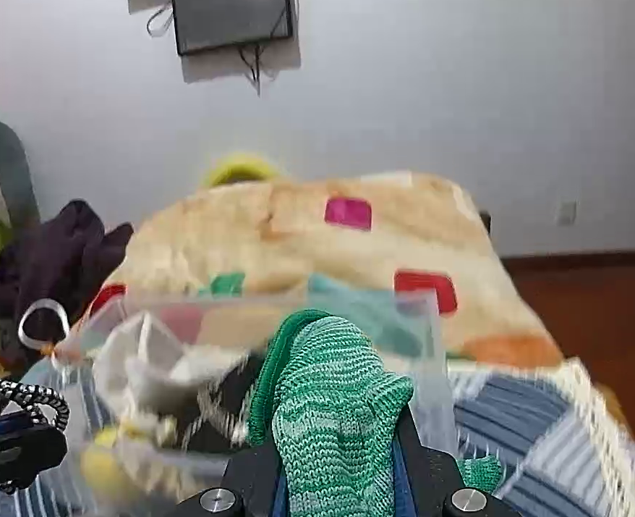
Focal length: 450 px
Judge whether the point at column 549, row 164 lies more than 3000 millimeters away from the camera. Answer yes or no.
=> no
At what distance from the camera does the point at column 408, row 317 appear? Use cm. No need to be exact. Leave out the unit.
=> 30
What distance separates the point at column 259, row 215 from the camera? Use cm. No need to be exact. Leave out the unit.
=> 82
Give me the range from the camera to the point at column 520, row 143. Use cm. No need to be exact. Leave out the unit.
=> 153
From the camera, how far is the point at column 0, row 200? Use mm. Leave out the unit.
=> 1418
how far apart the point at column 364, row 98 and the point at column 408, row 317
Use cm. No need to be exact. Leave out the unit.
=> 134
